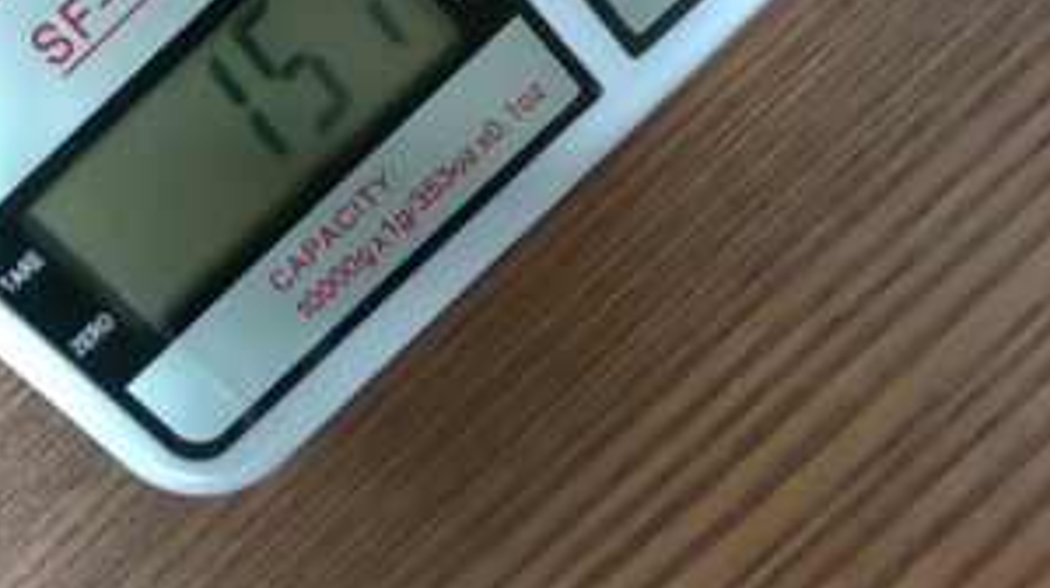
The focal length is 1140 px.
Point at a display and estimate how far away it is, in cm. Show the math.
Pixel: (274, 92)
Opposite edges: (187, 56), (306, 180)
Size in pixels = sqrt((306 - 187)^2 + (180 - 56)^2) = 172 px
Physical size: about 1.9 cm
Depth = focal length * physical size / size in pixels = 1140 * 1.9 / 172 = 12.6 cm
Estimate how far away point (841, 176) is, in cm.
16.2
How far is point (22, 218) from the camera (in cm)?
12.7
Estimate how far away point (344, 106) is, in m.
0.132
